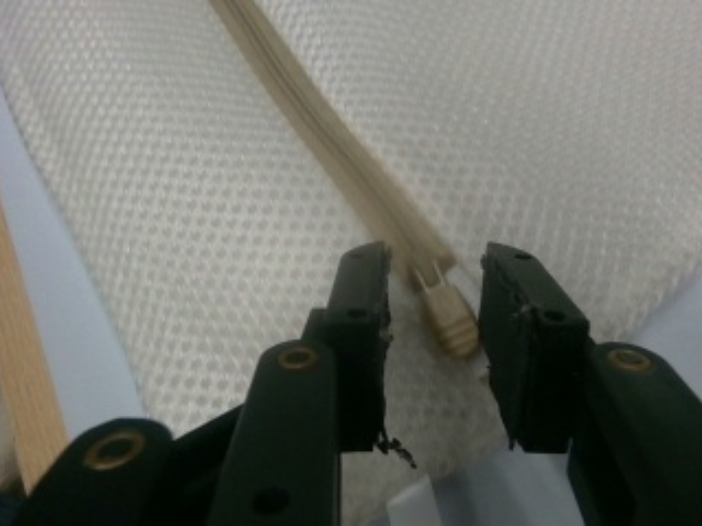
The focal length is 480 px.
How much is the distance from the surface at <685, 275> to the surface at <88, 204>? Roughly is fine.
Just about 0.16 metres.
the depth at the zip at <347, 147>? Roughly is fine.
It's roughly 0.13 metres from the lens.
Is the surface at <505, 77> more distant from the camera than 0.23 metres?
Nope
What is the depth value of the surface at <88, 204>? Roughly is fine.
0.14 metres.
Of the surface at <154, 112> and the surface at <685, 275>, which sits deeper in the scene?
The surface at <154, 112>, I'd say.
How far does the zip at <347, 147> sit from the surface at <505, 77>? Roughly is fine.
I get 0.06 metres.
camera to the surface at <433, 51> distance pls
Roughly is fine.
About 0.15 metres from the camera.
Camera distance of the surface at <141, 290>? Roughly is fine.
It's roughly 0.13 metres from the lens.
